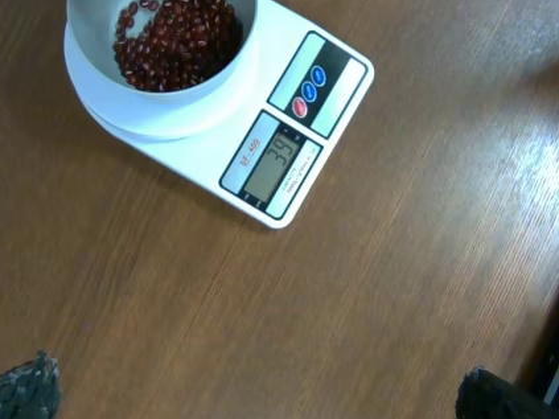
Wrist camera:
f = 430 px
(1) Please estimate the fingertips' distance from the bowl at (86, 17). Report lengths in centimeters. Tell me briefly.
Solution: The gap between the jaw tips and the bowl at (86, 17) is about 28.7 centimetres.
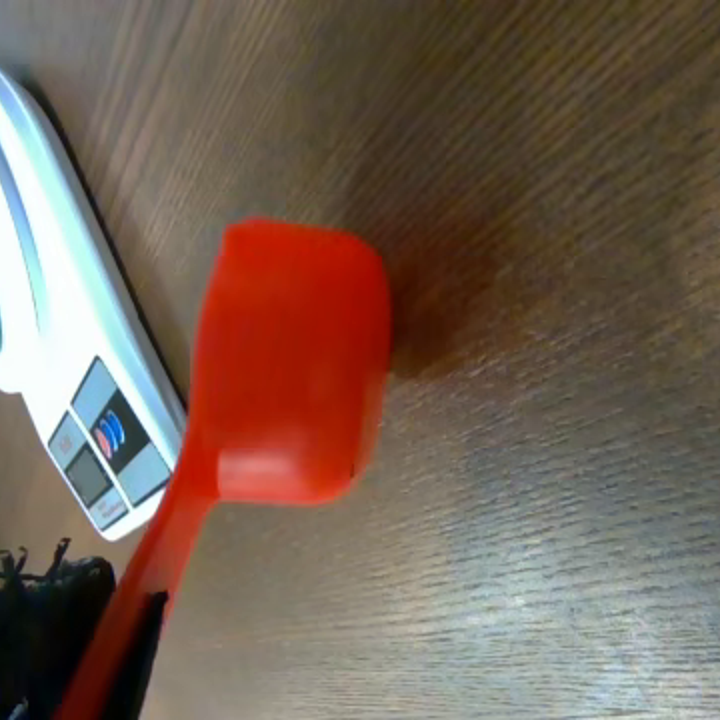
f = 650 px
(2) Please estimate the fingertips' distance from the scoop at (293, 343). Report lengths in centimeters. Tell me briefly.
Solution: The gap between the jaw tips and the scoop at (293, 343) is about 4.9 centimetres.
